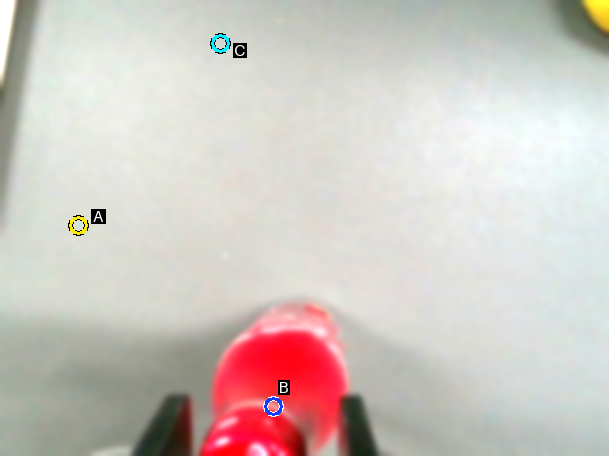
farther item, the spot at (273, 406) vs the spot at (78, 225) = The spot at (78, 225)
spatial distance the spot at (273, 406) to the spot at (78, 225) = 222 mm
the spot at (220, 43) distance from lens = 316 mm
